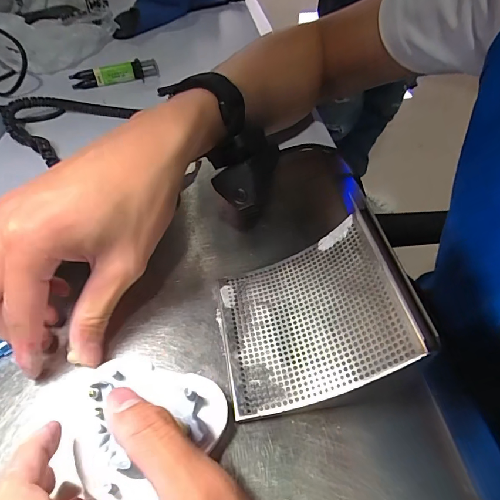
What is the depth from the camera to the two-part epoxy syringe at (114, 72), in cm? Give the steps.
Edge pixels: (69, 79), (158, 65)
Physical span across the line of sight ≈ 10.8 cm
Span in the image = √((158 - 69)² + (79 - 65)²) = 90 px
Focal length ≈ 380 px
Distance from the camera = focal length × physical span / span in the image = 380 × 10.8 / 90 = 45.6 cm
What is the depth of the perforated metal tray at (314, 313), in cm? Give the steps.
Edge pixels: (234, 418), (428, 316)
Physical span across the line of sight ≈ 13.2 cm
Span in the image = √((428 - 234)² + (418 - 316)²) = 219 px
Distance from the camera = focal length × physical span / span in the image = 380 × 13.2 / 219 = 22.9 cm
